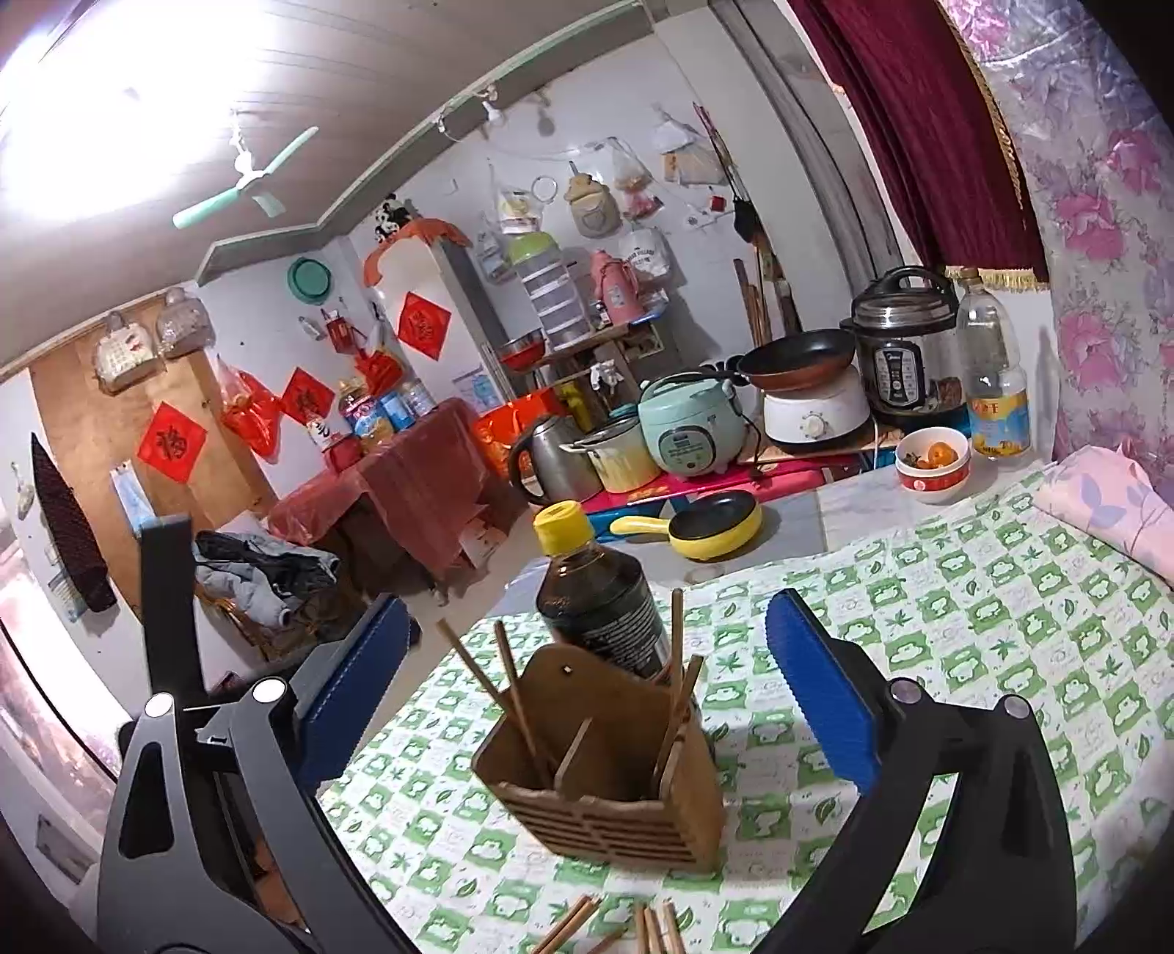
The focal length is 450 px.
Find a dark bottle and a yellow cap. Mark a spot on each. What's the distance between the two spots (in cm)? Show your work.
Dark bottle: at (596, 604), depth ≈ 26.4 cm
Yellow cap: at (564, 528), depth ≈ 27.2 cm
Difference across the image ≈ 5.0 cm
Depth difference = 27.2 − 26.4 = 0.8 cm
Distance = √(difference across the image² + depth difference²) = √(5.0² + 0.8²) = 5.1 cm
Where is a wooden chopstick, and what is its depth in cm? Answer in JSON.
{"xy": [527, 737], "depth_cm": 28.6}
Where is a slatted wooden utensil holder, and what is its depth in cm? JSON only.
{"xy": [601, 720], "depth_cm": 26.9}
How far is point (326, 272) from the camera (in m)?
2.612
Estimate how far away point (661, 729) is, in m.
0.251
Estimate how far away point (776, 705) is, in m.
0.353
